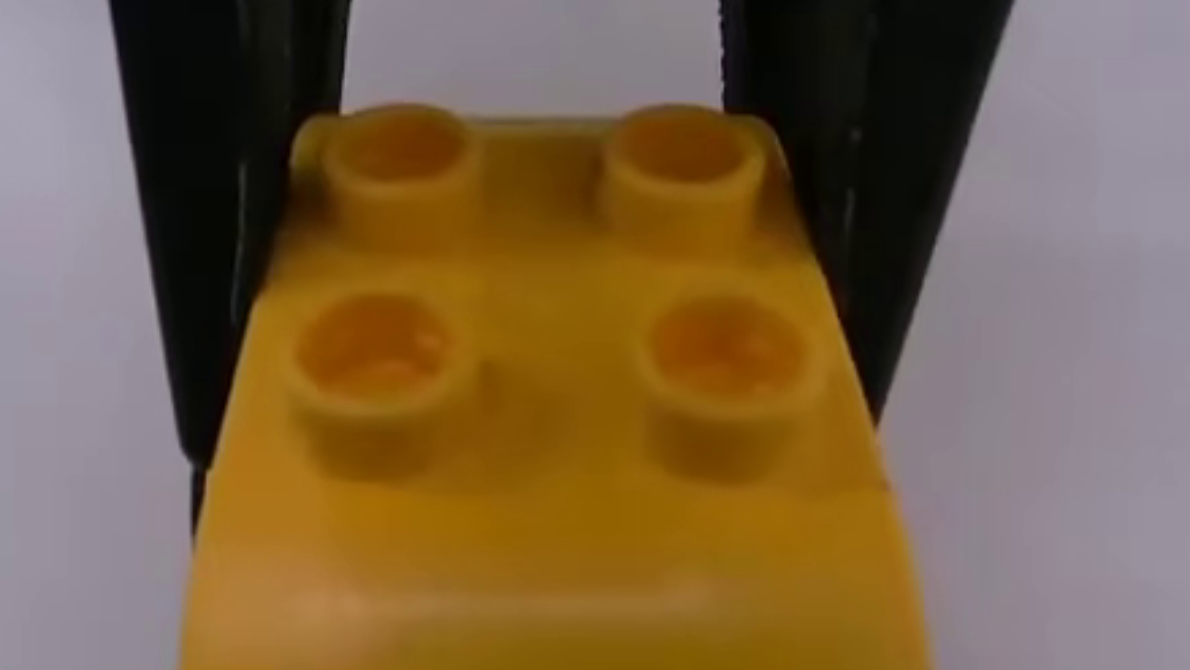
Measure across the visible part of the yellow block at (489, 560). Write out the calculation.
True size ≈ 3.2 cm
Endpoints: (196, 560), (906, 560)
Size in pixels = 906 - 196 = 710 px
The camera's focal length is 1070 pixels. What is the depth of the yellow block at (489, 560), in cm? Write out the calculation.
Distance from the camera = focal length · true size / size in pixels = 1070 · 3.2 / 710 = 4.8 cm
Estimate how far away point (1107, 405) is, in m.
0.134
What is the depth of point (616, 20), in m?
0.197
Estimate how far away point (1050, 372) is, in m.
0.138
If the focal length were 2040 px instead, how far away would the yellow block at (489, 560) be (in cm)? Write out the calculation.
Distance from the camera = focal length · true size / size in pixels = 2040 · 3.2 / 710 = 9.2 cm
